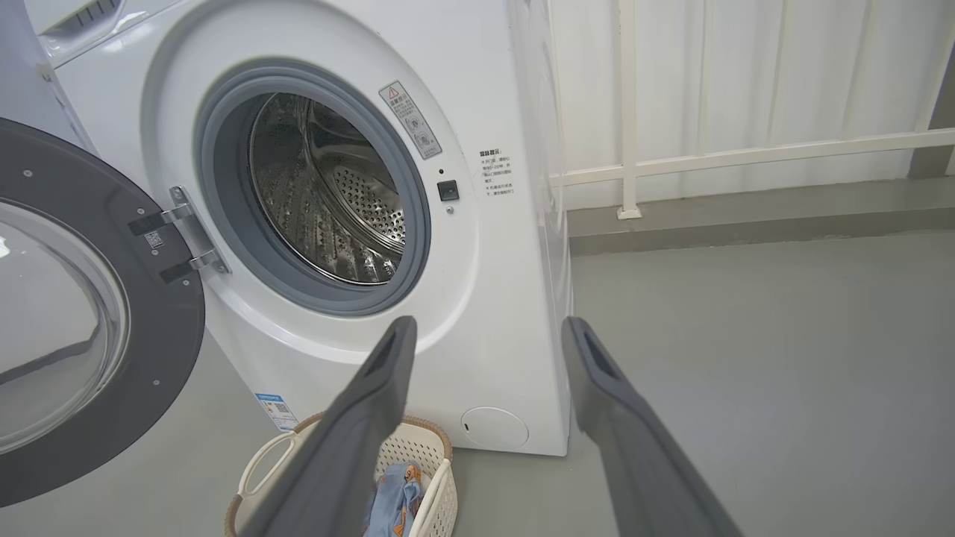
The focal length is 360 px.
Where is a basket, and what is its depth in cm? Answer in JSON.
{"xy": [419, 442], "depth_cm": 52.0}
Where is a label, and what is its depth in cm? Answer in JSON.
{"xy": [399, 101], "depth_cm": 34.8}
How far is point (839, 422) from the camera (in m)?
0.501
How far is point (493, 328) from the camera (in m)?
0.437
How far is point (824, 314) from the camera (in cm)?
69.9
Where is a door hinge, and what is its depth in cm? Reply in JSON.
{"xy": [180, 215], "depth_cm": 46.2}
